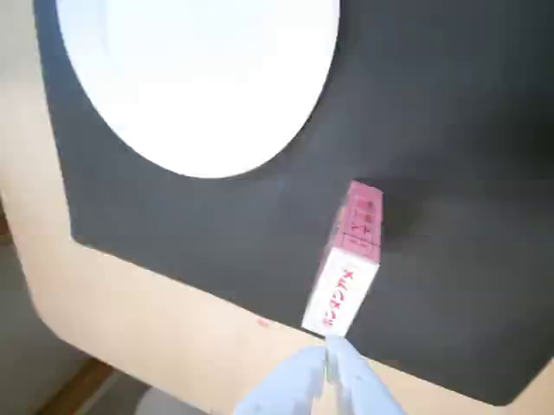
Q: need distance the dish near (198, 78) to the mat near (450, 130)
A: 13.3 cm.
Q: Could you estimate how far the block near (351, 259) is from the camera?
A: 12.6 cm.
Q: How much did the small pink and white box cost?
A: Can't tell from the photo
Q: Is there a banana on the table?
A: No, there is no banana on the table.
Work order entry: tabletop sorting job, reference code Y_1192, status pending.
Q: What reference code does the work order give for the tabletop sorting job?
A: The reference code is Y_1192.
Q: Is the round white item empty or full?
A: Empty
